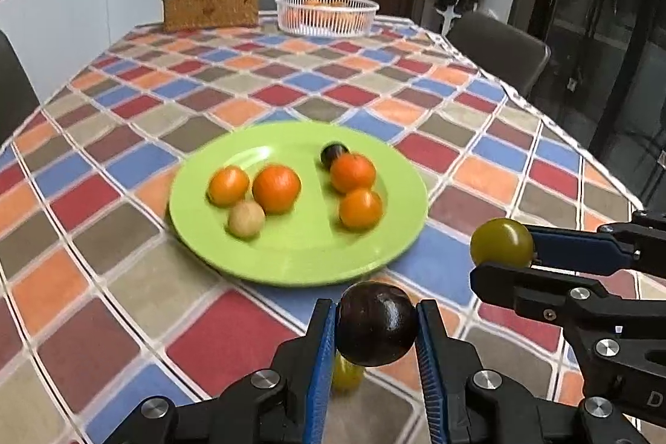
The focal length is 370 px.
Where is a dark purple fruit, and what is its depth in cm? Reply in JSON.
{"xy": [378, 324], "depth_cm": 11.1}
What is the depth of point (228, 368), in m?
0.194
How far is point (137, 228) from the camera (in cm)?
26.4
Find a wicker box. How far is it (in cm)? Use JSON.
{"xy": [223, 8], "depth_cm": 77.0}
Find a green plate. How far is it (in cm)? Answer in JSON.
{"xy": [304, 245], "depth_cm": 27.5}
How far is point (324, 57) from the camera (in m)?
0.654
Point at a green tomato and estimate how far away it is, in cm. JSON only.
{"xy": [501, 239], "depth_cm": 15.0}
